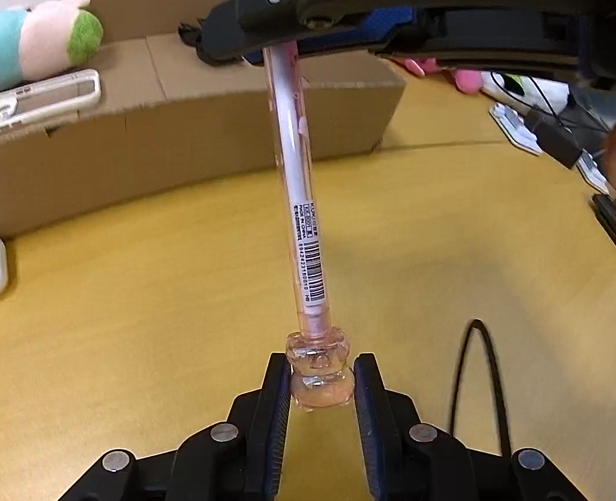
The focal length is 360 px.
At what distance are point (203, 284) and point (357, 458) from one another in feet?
0.433

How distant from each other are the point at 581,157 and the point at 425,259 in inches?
20.42

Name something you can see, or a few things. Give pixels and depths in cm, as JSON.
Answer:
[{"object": "barcode", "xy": [314, 270], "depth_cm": 10.7}, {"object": "pink pen", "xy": [291, 158], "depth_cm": 9.8}]

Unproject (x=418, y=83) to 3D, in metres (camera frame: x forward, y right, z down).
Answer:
(0.499, 0.169, -0.263)

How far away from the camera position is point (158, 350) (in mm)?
177

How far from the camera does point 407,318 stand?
0.738 feet

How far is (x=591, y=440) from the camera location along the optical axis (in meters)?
0.188

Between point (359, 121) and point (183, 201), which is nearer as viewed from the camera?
point (183, 201)

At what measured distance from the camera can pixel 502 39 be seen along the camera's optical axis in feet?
0.253

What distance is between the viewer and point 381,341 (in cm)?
21.1

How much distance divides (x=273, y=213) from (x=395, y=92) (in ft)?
0.467

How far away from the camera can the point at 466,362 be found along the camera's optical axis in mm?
214

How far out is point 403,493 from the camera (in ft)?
0.190

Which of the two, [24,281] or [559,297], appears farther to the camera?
[559,297]

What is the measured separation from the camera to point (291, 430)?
167 mm

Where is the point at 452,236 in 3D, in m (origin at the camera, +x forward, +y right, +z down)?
(0.287, 0.122, -0.013)

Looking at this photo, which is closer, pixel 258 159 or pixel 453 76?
pixel 258 159

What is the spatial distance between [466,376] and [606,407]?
0.544ft
